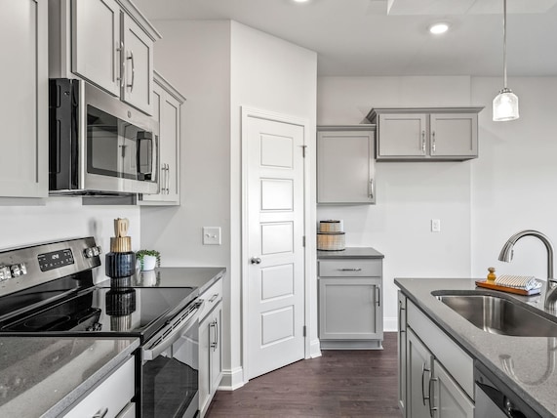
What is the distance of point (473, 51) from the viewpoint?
3.49 metres

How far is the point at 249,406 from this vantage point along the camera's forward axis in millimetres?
2598

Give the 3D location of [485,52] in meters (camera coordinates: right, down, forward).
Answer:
(1.84, -1.39, 3.51)

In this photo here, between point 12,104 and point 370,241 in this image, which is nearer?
point 12,104

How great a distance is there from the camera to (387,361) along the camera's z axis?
3.31m

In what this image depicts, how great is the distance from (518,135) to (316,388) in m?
3.34

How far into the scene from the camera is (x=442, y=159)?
393 centimetres

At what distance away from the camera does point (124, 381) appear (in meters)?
1.29

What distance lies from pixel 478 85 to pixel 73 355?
14.5 feet

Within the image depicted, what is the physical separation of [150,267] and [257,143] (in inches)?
46.1

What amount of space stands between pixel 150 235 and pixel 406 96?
294 cm

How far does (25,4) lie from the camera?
1.25m

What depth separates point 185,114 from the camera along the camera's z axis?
2.91 m

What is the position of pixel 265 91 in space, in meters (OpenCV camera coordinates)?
(-0.10, -0.91, 3.10)

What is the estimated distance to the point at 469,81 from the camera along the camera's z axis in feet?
13.5

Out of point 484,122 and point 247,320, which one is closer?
point 247,320

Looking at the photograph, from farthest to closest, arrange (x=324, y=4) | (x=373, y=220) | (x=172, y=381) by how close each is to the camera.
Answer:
(x=373, y=220) → (x=324, y=4) → (x=172, y=381)

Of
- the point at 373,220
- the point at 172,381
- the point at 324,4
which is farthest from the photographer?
the point at 373,220

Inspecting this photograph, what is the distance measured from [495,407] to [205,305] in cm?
161

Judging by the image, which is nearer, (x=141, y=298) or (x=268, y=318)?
(x=141, y=298)

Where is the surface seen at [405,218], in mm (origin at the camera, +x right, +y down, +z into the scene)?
(1332, 97, 4170)

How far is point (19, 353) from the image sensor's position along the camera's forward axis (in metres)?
1.18

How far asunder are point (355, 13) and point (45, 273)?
2510 mm
